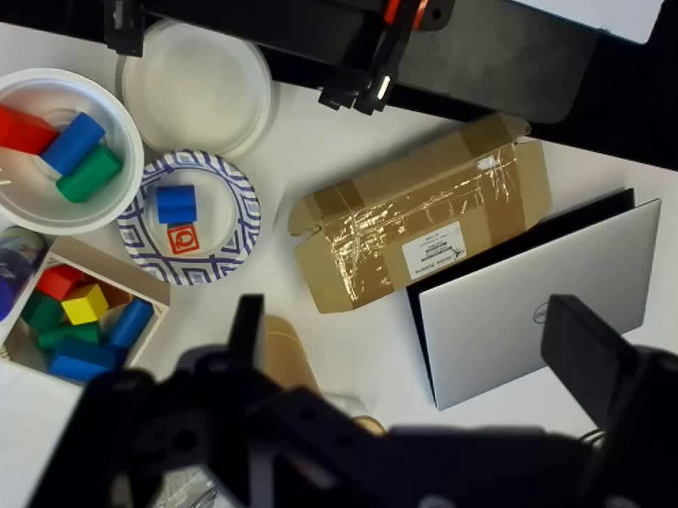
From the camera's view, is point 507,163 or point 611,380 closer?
point 611,380

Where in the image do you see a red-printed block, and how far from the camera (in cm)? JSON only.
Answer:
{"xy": [183, 239], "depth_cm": 55.7}

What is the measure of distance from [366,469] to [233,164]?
50.3 cm

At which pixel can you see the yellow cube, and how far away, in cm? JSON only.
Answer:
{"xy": [84, 304], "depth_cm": 52.8}

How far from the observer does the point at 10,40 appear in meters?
0.47

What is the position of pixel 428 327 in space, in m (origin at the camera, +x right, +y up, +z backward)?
(0.115, -0.096, -0.683)

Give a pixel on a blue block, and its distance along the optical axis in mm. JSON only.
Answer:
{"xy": [176, 204], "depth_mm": 537}

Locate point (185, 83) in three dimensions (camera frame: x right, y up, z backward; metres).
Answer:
(-0.160, 0.178, -0.532)

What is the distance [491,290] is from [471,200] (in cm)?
13.7

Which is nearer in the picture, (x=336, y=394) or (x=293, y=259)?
(x=293, y=259)

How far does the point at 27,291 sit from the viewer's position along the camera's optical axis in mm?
503

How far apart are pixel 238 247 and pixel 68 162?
19.4 cm

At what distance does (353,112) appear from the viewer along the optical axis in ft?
1.96

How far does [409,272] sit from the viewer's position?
25.14 inches

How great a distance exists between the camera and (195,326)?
631mm

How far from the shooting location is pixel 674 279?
82.1 cm

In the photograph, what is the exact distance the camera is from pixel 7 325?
534 mm

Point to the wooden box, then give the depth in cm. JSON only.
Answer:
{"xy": [114, 270], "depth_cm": 54.5}

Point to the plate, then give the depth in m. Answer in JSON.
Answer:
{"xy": [220, 216], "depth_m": 0.588}

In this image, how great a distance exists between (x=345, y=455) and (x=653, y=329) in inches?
35.92

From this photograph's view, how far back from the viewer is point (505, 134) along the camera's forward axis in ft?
2.02

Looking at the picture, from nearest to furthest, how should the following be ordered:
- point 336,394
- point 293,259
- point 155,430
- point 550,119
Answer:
point 155,430, point 550,119, point 293,259, point 336,394

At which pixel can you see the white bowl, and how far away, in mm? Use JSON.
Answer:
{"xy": [30, 192], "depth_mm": 502}
